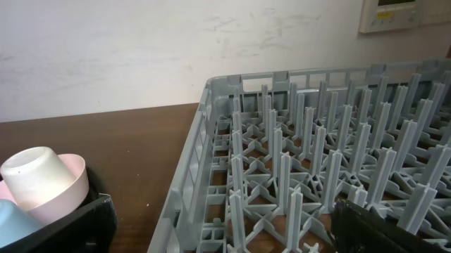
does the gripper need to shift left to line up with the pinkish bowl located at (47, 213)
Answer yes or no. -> Yes.
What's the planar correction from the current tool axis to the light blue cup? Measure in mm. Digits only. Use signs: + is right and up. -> (-210, -118)
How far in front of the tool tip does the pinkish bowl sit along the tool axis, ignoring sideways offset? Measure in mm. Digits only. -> 149
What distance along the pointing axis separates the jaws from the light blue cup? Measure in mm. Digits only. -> 95
